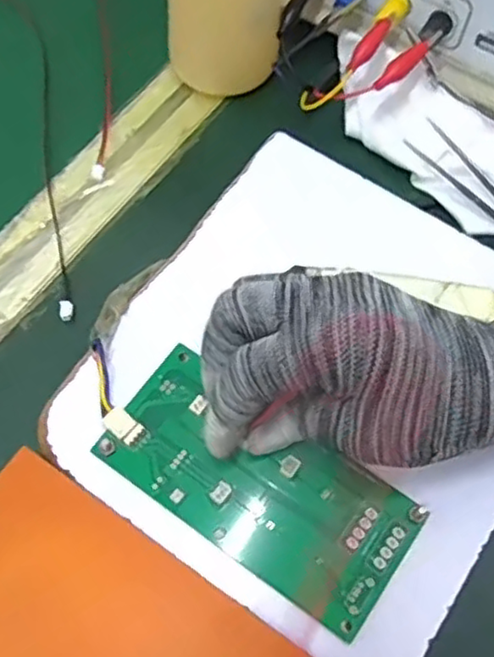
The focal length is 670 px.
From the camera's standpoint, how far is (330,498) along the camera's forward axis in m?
0.282

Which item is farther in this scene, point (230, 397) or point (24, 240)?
point (24, 240)

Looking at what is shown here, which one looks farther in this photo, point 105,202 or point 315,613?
point 105,202

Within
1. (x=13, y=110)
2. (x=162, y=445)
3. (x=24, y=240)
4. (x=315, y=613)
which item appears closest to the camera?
(x=315, y=613)

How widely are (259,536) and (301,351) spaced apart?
8.9 cm

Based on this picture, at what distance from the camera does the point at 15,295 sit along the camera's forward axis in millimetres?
342

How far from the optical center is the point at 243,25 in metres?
0.364

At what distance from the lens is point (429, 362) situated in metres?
0.241

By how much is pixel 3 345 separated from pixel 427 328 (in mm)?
205

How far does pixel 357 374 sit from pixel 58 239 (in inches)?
7.66

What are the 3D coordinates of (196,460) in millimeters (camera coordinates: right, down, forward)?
(-22, 59, 289)

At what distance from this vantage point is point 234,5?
35.6cm

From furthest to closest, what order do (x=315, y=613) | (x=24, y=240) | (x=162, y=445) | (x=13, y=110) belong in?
1. (x=13, y=110)
2. (x=24, y=240)
3. (x=162, y=445)
4. (x=315, y=613)

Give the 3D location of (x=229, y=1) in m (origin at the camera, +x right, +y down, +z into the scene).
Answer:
(-0.009, -0.165, 0.354)

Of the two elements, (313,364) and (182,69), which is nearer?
(313,364)

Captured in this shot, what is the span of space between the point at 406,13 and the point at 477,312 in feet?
0.569

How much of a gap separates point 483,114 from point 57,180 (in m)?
0.237

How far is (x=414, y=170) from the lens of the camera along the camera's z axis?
0.375 m

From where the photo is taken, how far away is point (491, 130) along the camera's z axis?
0.378 m

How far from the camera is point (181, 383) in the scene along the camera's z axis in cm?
30.3

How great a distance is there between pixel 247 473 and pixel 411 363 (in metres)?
0.091

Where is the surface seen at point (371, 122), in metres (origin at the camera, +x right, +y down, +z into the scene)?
(0.069, -0.113, 0.383)

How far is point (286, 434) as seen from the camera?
10.81 inches
